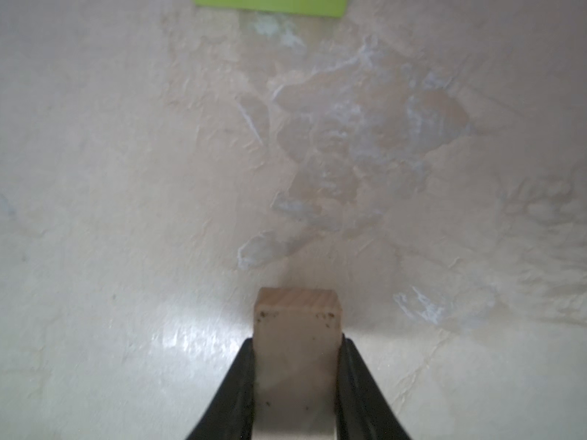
### Please determine whether pixel <149, 359> is closer to the camera than pixel <310, 402>. Yes or no?
No

### I need to know which is nearer the camera, the tan block located at <297, 316> or pixel <557, 310>.
tan block located at <297, 316>

### I'm checking: pixel <314, 140> further than 50 millimetres from the camera? Yes or no?
Yes

### Distance of pixel <347, 288> from the lens in mm? A rough figure will do. Just the number.
113

### If I'm looking through this camera, how far away is pixel <109, 408> in mm? A rough figure will do. Just the number.
120

### How far is pixel <488, 24> from where the picture was taken in mm? A rough figure will do. Just the number.
102

### If you measured straight from the tan block located at <297, 316> to pixel <347, 288> with a ruler, what would you get in mm? A rough figure will do. Just the number.
38

### Pixel <314, 140> is how far from pixel <109, 408> in mm? A rough figure will do. Just the number.
153

